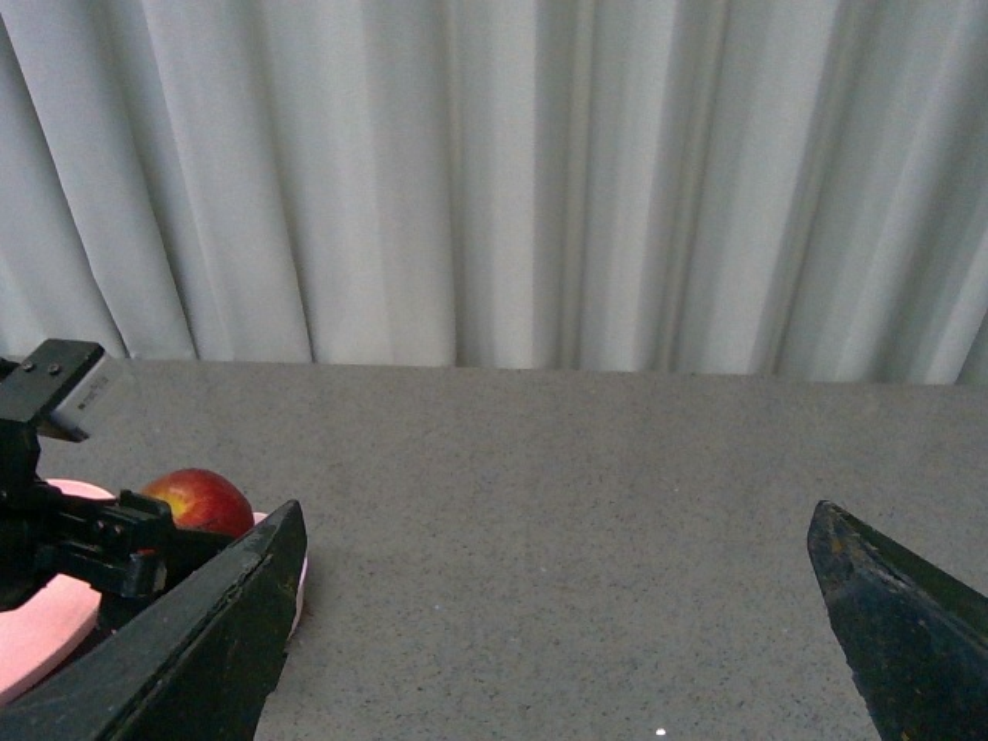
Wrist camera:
Query: I need the distance from the fingertips to the apple at pixel <204, 500>. Measure in cm. Round it. Number only.
Result: 32
